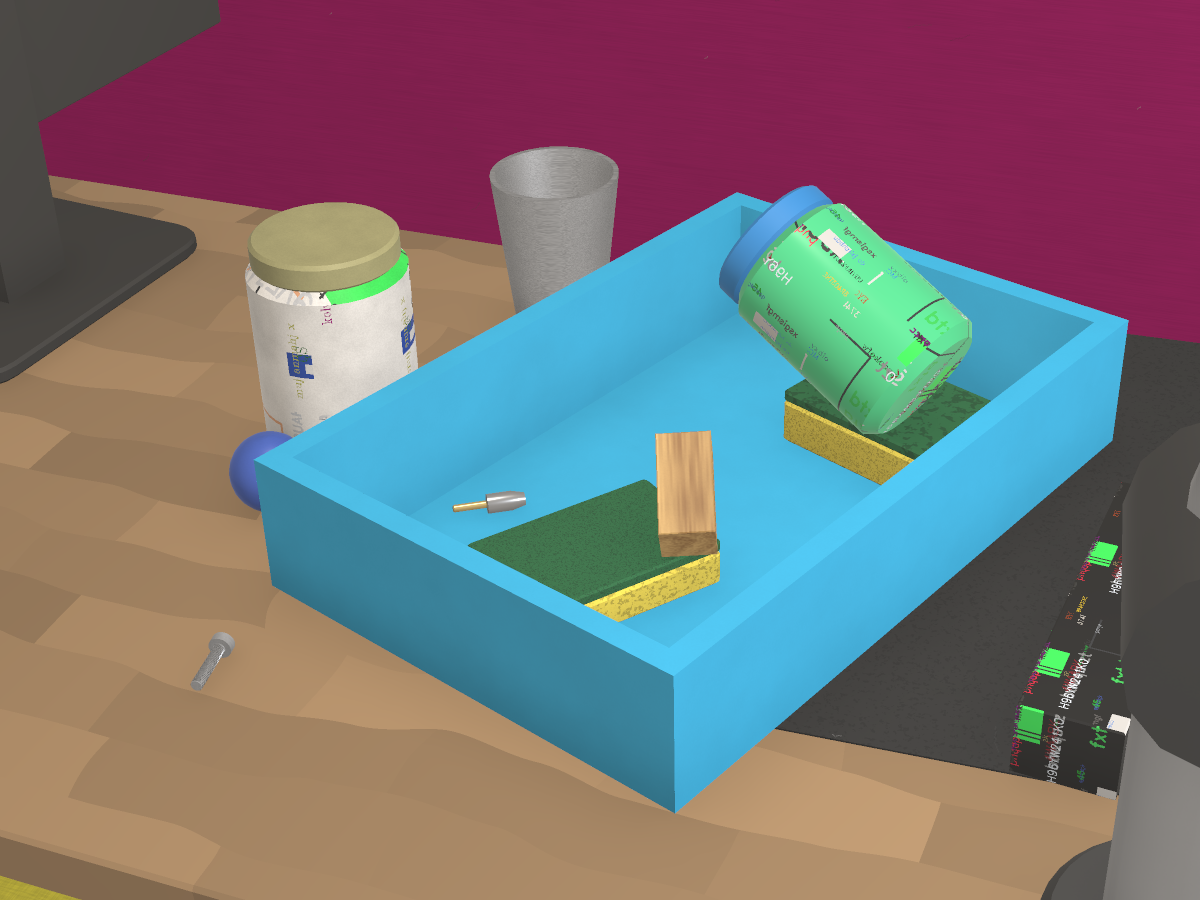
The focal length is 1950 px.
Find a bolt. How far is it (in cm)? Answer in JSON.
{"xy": [217, 651], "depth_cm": 92.0}
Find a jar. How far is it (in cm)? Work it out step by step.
Location: (844, 309)
Opposite edges: (754, 222), (933, 393)
Size in pixels = √((933 - 754)² + (393 - 222)²) = 248 px
Physical size ≈ 12.8 cm
Distance = focal length · physical size / size in pixels = 1950 · 12.8 / 248 = 100.6 cm
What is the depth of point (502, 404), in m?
1.048
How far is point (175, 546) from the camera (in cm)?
100.9
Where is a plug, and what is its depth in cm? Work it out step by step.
Location: (495, 502)
Opposite edges: (453, 508), (525, 498)
Size in pixels = √((525 - 453)² + (508 - 498)²) = 73 px
Physical size ≈ 3.8 cm
Distance = focal length · physical size / size in pixels = 1950 · 3.8 / 73 = 101.5 cm
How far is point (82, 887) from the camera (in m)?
0.830
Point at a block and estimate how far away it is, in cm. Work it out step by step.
Location: (686, 494)
Opposite edges: (682, 432), (688, 555)
Size in pixels = √((688 - 682)² + (555 - 432)²) = 123 px
Physical size ≈ 6.0 cm
Distance = focal length · physical size / size in pixels = 1950 · 6.0 / 123 = 95.1 cm
